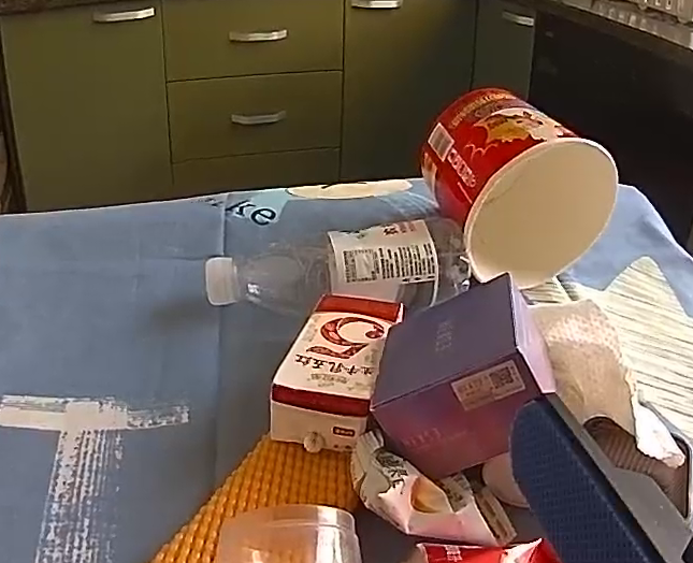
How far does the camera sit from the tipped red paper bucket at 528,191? 45.7 cm.
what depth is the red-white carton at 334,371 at 33.8 cm.
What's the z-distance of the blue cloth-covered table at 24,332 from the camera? 40.8 cm.
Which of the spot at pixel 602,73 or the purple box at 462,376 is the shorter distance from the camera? The purple box at 462,376.
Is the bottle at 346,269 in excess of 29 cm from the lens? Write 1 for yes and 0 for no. 1
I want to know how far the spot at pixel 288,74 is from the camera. 161.4 cm.
